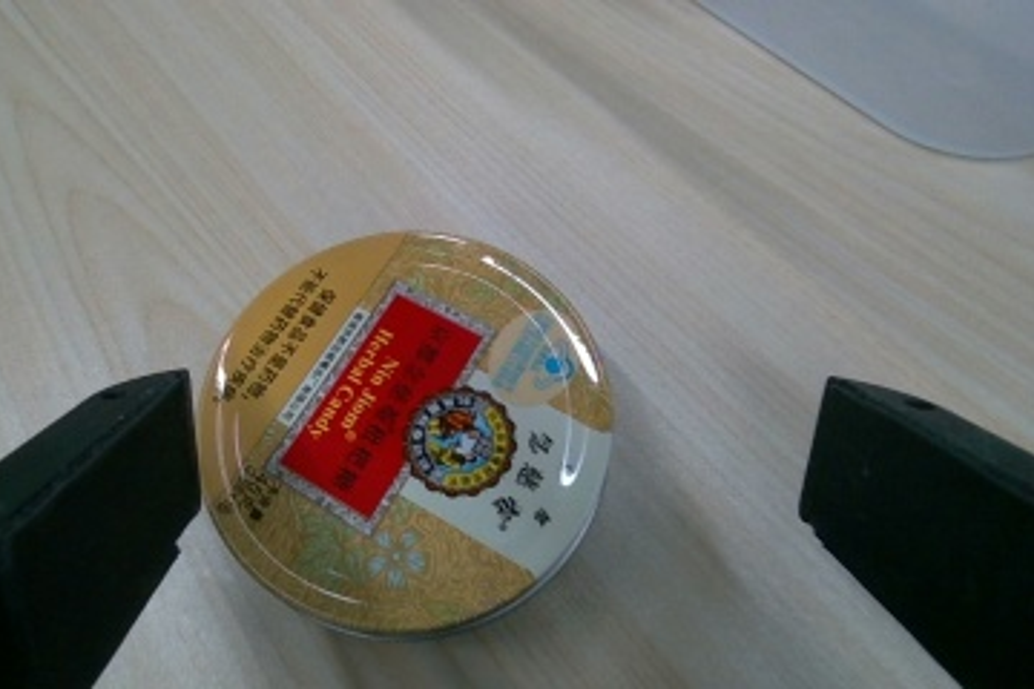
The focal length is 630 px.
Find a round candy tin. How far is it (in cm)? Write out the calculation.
Position in the image: (403, 403)
Edges: (404, 233), (404, 635)
Size in the image = 635 - 233 = 402 px
True size ≈ 6.9 cm
Depth = focal length × true size / size in the image = 630 × 6.9 / 402 = 10.8 cm
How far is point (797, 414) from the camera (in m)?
0.12
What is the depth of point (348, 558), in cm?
9.5
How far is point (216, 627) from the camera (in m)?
0.11
